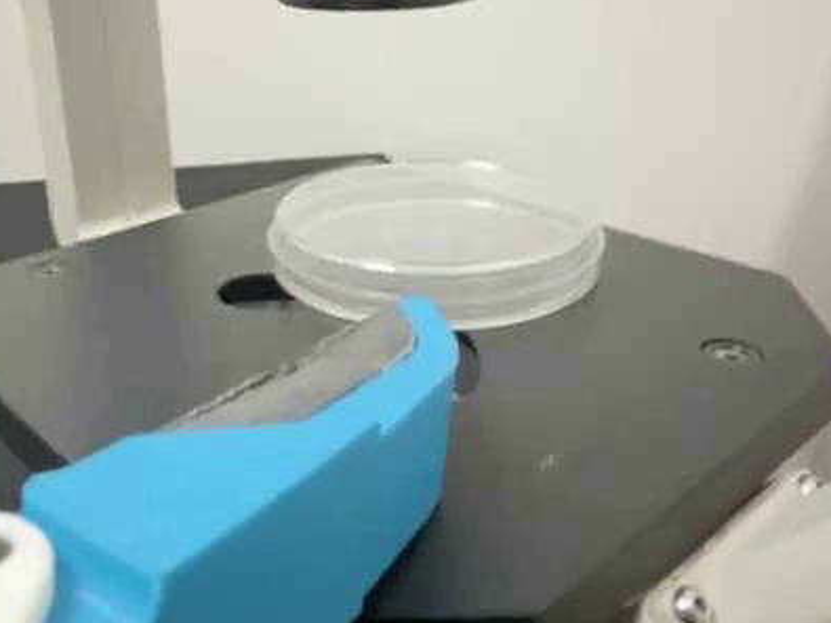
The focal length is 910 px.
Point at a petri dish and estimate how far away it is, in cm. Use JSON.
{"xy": [468, 234], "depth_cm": 23.8}
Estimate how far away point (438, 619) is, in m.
0.125
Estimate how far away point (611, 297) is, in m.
0.211
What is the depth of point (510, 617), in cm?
12.4
